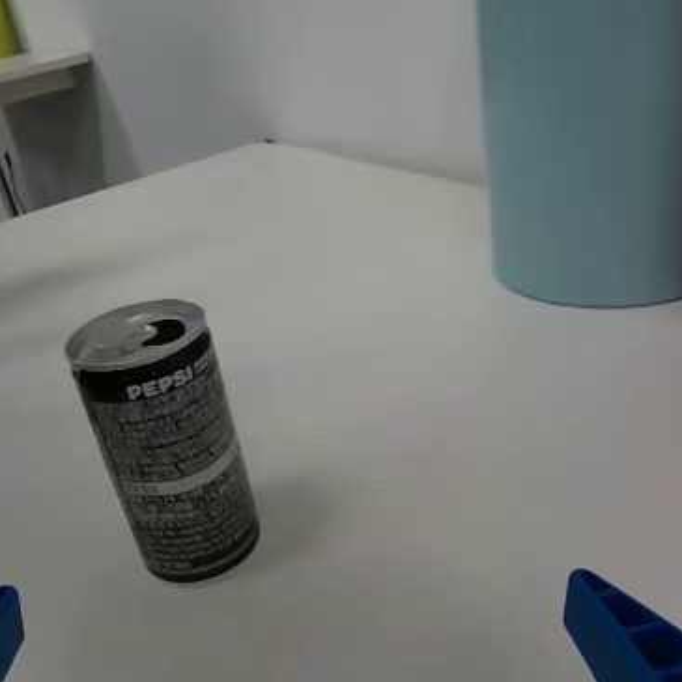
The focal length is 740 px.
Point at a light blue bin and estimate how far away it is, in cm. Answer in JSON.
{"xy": [613, 81], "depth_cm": 37.4}
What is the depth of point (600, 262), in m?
0.426
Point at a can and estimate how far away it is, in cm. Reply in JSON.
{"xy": [165, 443], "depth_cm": 25.9}
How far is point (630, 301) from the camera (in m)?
0.433
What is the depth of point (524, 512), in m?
0.300
